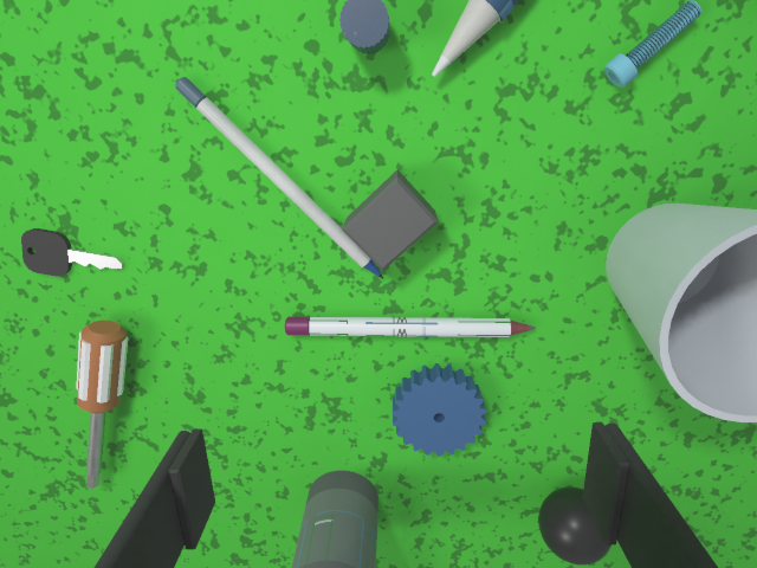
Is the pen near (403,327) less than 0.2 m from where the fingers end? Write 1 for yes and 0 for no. 1
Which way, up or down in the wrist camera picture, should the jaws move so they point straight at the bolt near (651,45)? Needs to go up.
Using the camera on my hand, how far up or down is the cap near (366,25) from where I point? A correction of 0.11 m up.
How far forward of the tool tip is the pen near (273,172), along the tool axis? 0.14 m forward.
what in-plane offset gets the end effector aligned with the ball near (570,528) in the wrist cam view Adjust 0.10 m right and 0.13 m down.
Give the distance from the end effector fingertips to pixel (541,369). Something like 0.18 m.
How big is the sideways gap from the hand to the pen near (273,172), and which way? It's 0.06 m left.
